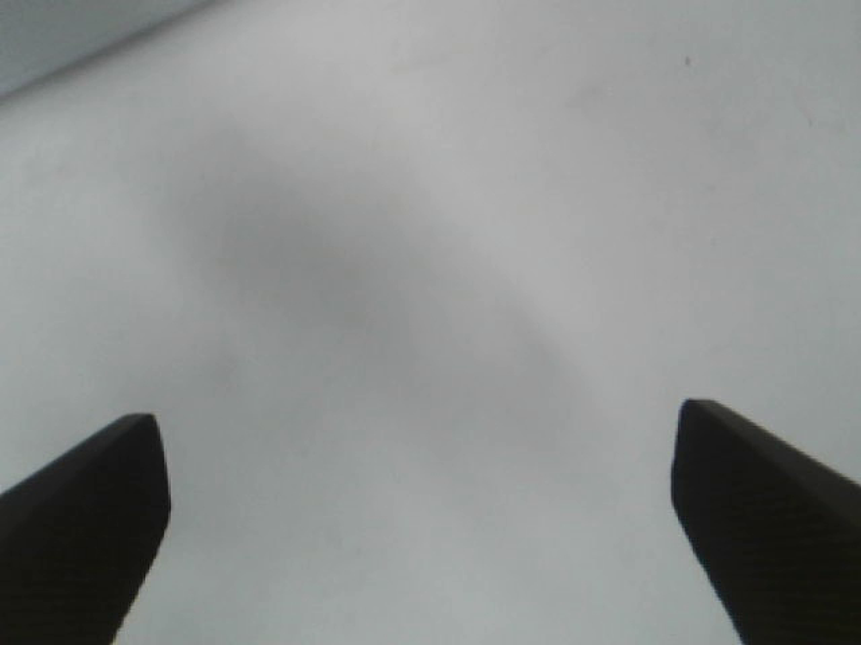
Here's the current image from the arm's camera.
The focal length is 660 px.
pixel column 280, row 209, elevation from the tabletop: 0.0 centimeters
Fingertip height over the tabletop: 10.6 centimeters
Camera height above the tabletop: 22.7 centimeters
